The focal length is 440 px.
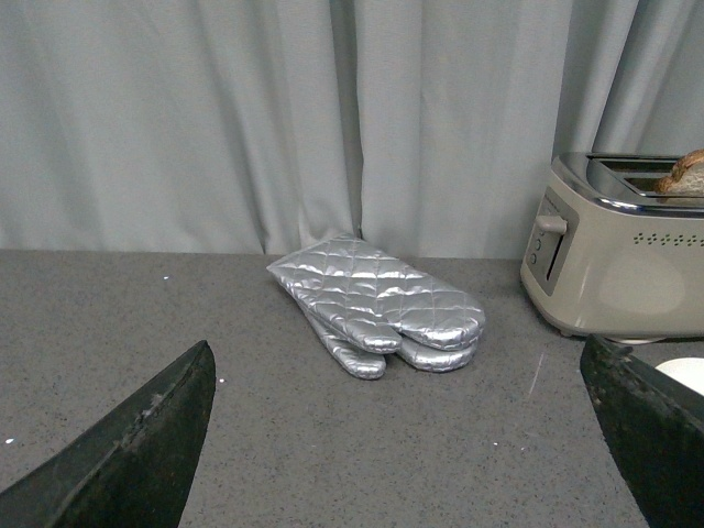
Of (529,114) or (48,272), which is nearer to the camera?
(529,114)

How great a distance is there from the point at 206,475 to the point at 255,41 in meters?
0.488

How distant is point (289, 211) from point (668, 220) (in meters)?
0.474

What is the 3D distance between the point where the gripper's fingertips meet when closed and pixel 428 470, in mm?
330

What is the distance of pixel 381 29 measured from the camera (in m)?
0.500

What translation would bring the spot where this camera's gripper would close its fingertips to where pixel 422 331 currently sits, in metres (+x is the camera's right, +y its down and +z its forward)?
(0.068, 0.049, 0.381)

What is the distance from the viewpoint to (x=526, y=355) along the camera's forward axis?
515mm

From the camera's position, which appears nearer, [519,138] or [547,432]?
[547,432]

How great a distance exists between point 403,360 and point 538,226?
22.0 centimetres

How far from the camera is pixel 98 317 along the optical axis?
55.2 centimetres

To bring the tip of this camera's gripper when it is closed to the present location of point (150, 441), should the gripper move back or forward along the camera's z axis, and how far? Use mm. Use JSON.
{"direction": "back", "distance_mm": 30}

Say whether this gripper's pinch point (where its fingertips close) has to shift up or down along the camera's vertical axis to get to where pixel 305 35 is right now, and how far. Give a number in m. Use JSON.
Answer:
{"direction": "up", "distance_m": 0.292}

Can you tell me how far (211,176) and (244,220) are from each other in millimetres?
80

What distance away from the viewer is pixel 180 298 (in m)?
0.591

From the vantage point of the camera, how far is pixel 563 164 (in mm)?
520

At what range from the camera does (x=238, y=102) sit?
0.575 meters

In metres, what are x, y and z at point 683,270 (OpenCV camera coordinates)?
(0.352, -0.001, 0.461)

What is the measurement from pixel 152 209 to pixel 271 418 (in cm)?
39.3

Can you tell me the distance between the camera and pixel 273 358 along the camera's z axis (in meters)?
0.503

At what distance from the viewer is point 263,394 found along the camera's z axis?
456mm

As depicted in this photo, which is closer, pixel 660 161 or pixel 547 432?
pixel 547 432

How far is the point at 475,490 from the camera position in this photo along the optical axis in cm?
37.1

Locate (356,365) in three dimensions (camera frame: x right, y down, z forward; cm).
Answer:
(0.6, 10.3, 47.5)

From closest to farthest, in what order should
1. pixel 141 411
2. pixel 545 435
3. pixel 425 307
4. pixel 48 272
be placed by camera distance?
pixel 141 411 < pixel 545 435 < pixel 425 307 < pixel 48 272

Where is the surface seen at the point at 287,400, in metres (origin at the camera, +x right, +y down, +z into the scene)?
(-0.066, 0.134, 0.450)

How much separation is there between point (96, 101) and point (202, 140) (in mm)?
141

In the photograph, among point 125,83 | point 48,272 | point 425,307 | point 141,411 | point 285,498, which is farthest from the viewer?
point 48,272
